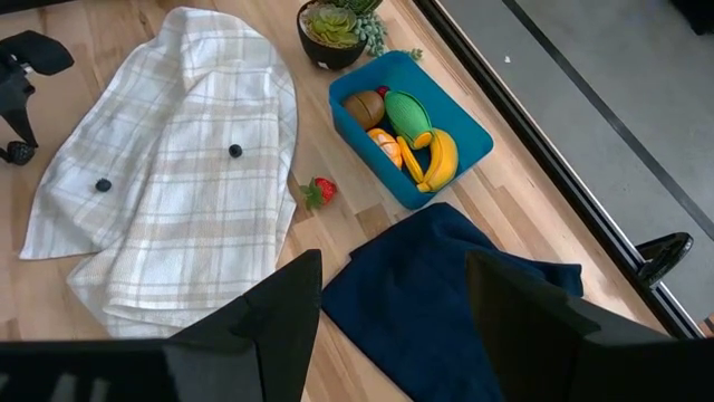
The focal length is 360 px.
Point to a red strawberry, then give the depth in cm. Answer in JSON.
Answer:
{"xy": [324, 191], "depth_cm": 42.3}

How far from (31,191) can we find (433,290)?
0.466m

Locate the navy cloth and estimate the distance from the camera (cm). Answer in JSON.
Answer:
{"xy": [447, 293], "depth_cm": 40.8}

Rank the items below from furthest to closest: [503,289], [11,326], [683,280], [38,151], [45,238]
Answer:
1. [683,280]
2. [38,151]
3. [45,238]
4. [11,326]
5. [503,289]

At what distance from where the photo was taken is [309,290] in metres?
0.087

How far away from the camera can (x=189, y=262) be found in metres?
0.380

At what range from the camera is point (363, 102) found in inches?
18.05

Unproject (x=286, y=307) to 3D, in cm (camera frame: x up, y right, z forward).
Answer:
(-2.1, -1.5, 7.1)

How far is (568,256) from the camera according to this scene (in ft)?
1.520

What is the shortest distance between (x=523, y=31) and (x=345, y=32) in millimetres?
1851

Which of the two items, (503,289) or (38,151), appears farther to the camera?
(38,151)

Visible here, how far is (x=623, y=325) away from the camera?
6.2cm

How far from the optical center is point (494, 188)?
49.0cm

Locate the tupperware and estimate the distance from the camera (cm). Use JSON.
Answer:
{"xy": [466, 133], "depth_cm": 46.4}

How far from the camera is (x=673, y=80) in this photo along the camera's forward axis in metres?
1.951

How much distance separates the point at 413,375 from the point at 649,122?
6.762 feet

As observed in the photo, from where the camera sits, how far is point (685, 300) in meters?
1.402

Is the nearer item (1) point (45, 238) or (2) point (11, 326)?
(2) point (11, 326)

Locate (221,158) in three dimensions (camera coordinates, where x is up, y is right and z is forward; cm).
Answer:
(5.2, -16.9, 42.9)

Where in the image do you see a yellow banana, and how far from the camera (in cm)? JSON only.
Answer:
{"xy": [438, 159], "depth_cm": 46.0}

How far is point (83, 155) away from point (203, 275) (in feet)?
0.716
